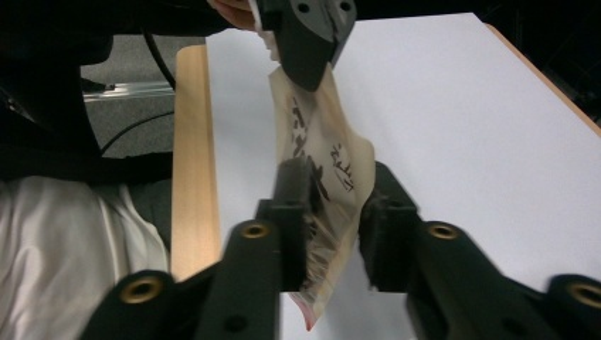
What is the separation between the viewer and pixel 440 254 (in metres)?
0.06

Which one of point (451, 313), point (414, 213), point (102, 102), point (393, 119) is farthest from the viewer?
point (102, 102)

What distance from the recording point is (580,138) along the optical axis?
40.5cm

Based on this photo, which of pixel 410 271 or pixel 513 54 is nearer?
pixel 410 271

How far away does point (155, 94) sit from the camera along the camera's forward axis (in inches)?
52.20

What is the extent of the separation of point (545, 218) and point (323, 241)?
0.35m

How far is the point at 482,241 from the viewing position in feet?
1.03

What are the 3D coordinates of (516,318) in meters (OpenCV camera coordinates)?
(0.034, 0.023, 0.047)

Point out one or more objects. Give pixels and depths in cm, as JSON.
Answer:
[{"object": "snack packet", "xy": [322, 170], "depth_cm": 9.7}]

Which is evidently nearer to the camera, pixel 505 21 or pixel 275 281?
pixel 275 281

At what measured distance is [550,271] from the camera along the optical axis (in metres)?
0.30

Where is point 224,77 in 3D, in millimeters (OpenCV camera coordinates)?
(-109, -134, 446)

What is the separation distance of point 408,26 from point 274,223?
22.83 inches

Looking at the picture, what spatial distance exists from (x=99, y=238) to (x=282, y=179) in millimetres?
301

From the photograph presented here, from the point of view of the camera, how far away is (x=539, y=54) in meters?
1.40

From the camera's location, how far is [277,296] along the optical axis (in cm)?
5.5

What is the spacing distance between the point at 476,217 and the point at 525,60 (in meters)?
0.37

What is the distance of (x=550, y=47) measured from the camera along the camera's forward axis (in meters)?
1.34
